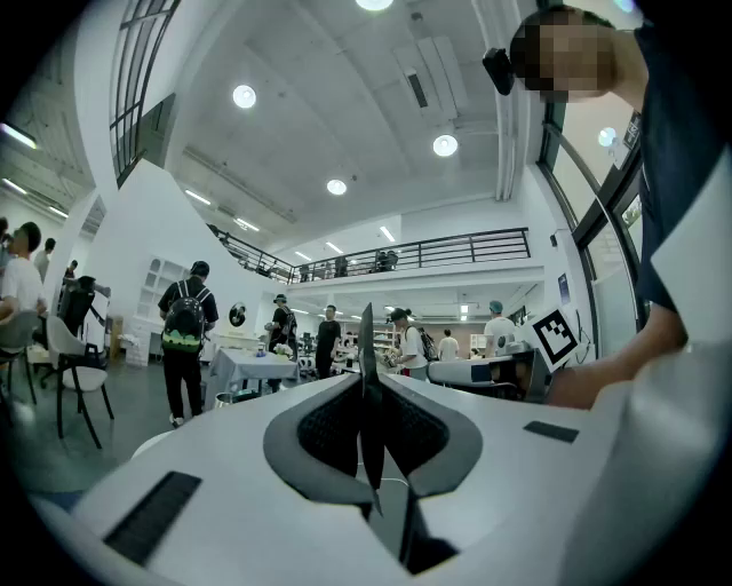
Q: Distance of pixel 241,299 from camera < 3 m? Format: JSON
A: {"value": false}
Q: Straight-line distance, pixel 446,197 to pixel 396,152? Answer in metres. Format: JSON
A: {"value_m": 2.22}
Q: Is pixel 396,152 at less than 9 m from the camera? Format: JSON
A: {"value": true}
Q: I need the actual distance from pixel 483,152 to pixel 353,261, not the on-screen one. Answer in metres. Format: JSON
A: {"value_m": 5.82}
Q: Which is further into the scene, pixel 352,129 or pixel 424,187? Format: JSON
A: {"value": "pixel 424,187"}
